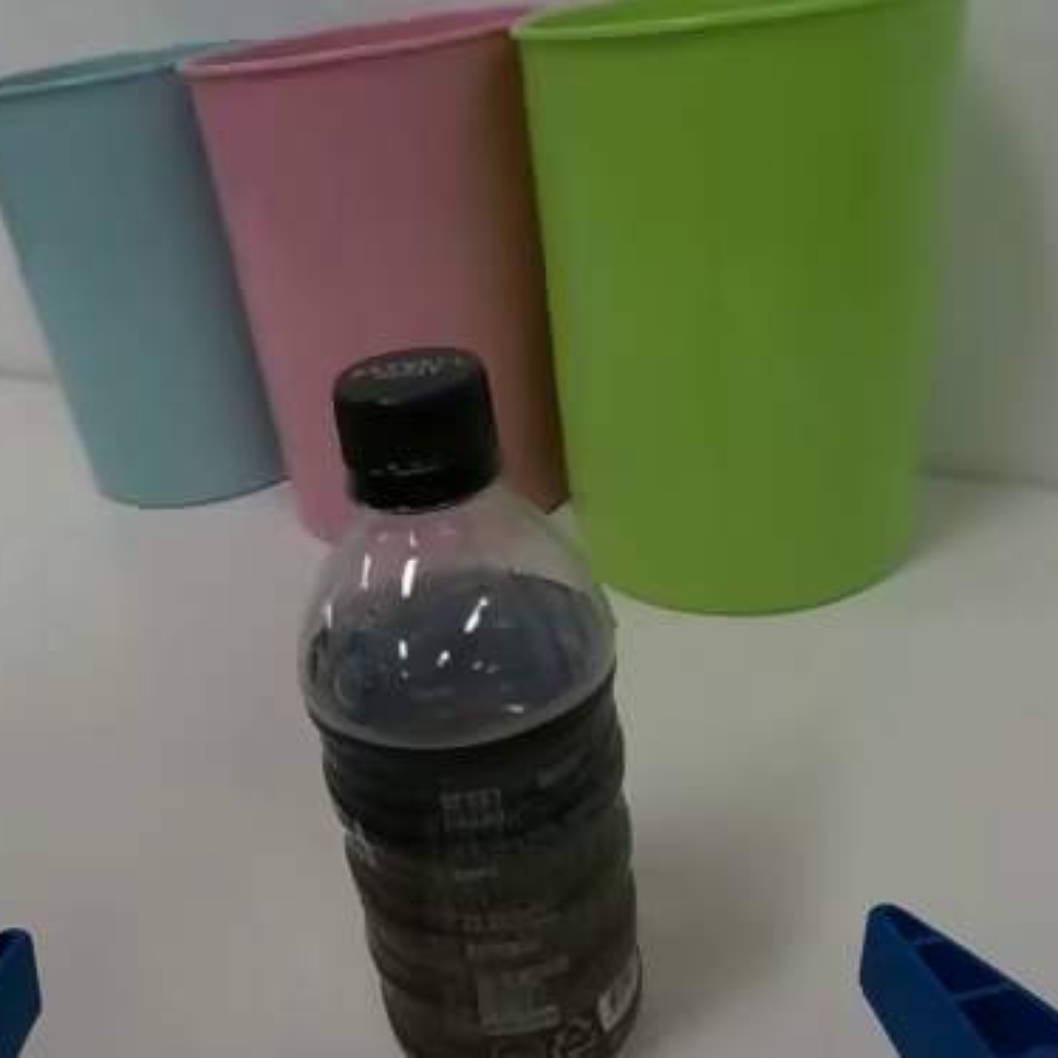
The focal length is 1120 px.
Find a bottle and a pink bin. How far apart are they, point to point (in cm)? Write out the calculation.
Bottle: pixel (456, 680), depth ≈ 21.7 cm
Pink bin: pixel (357, 190), depth ≈ 45.2 cm
Difference across the image ≈ 19.4 cm
Depth difference = 45.2 - 21.7 = 23.5 cm
Distance = √(difference across the image² + depth difference²) = √(19.4² + 23.5²) = 30.5 cm
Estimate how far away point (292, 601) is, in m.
0.520
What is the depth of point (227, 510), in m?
0.620
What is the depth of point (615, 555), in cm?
47.9
